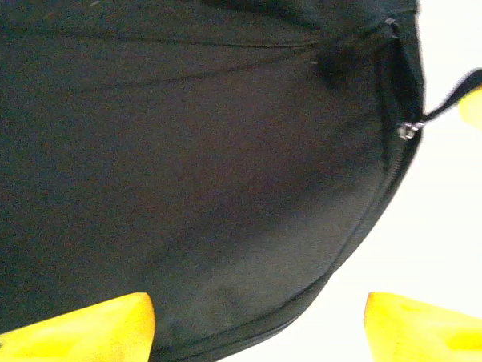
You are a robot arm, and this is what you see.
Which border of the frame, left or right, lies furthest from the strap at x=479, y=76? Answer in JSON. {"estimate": "left"}
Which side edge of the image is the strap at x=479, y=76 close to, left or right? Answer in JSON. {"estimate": "right"}
